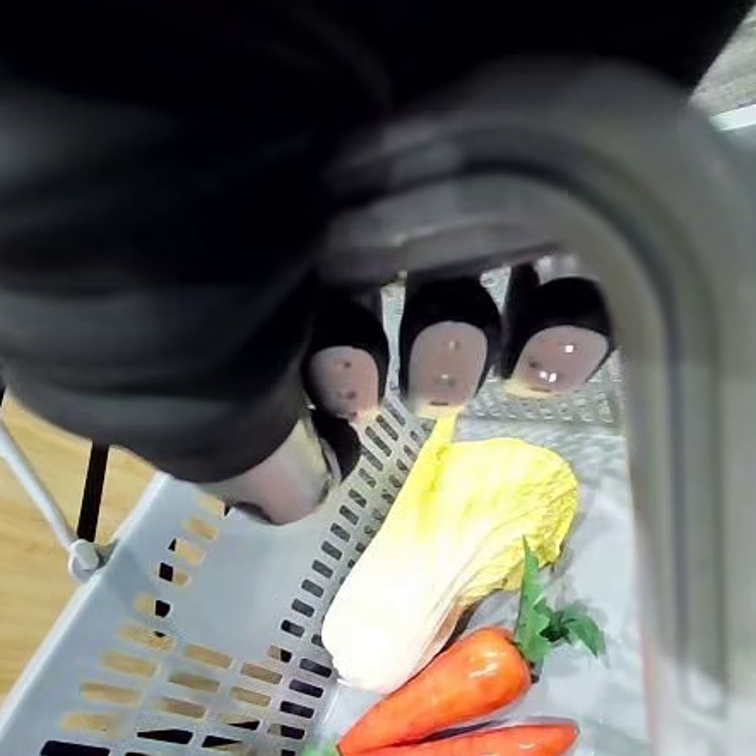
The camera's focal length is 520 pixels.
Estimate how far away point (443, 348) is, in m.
0.09
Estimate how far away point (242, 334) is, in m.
0.07
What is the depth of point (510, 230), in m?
0.06
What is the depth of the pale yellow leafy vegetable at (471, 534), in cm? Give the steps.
True size ≈ 16.7 cm
Edges: (379, 691), (524, 444)
Size in the image = sqrt((524 - 379)^2 + (691 - 444)^2) = 286 px
Distance = focal length * true size / size in the image = 520 * 16.7 / 286 = 30.4 cm
